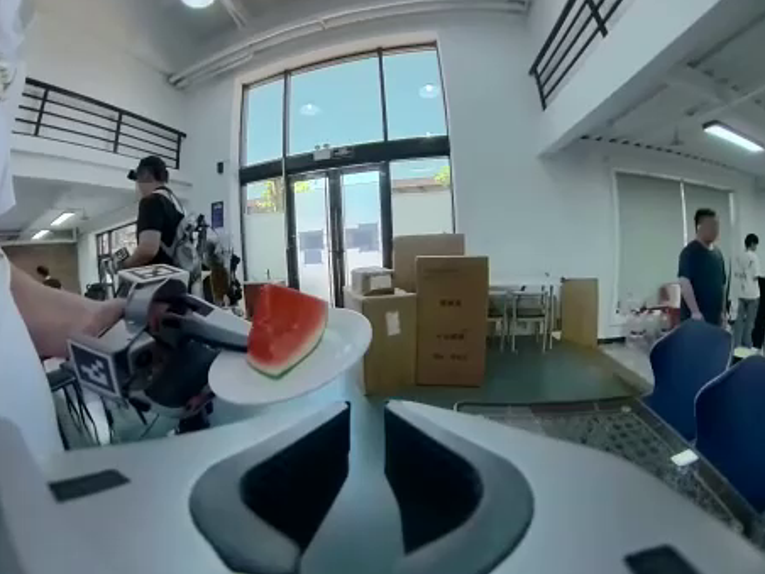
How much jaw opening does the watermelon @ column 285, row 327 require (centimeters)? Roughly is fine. Around 6 centimeters, I'd say.
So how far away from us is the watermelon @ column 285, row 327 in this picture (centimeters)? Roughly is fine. The camera is 20 centimeters from the watermelon @ column 285, row 327.
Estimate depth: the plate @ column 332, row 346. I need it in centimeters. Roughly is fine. The camera is 21 centimeters from the plate @ column 332, row 346.
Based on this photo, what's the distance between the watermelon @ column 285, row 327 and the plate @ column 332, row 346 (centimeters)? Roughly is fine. Roughly 4 centimeters in a straight line.
